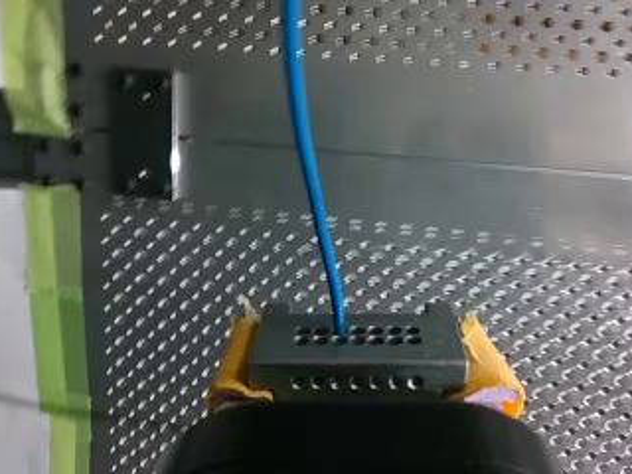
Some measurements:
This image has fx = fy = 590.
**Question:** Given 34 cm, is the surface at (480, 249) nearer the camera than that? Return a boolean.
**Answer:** false

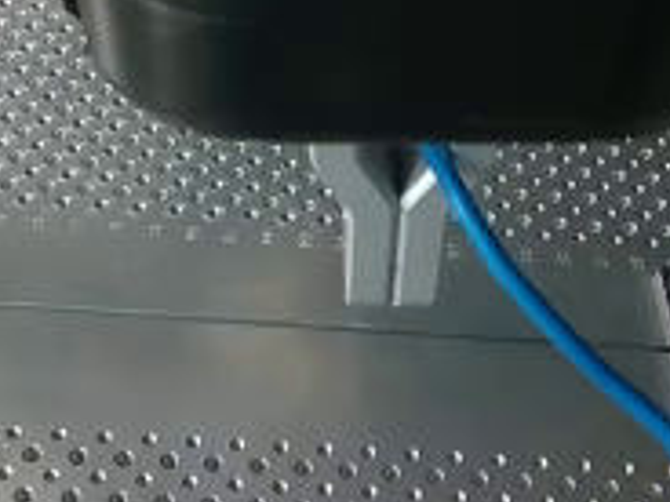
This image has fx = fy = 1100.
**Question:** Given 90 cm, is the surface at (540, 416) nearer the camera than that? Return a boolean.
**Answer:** true

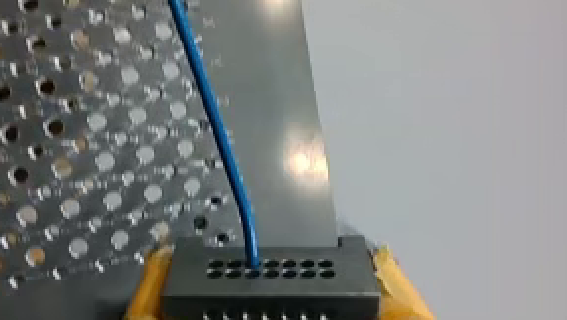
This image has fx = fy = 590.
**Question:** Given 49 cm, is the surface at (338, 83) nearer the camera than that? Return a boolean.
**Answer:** true

